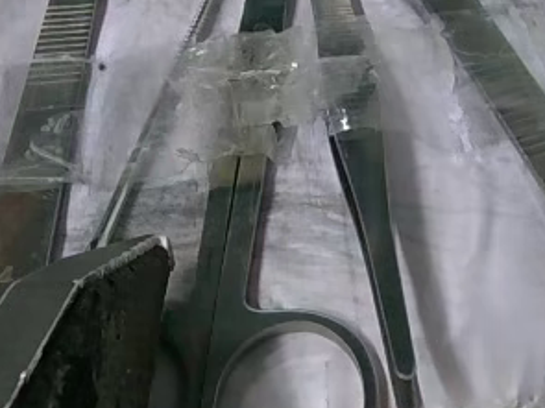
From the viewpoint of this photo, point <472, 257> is 9.9 cm away.
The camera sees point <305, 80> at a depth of 12.1 cm.
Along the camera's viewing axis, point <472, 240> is 10.0 cm out.
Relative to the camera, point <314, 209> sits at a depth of 10.9 cm.
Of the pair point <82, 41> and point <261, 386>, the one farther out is point <82, 41>.
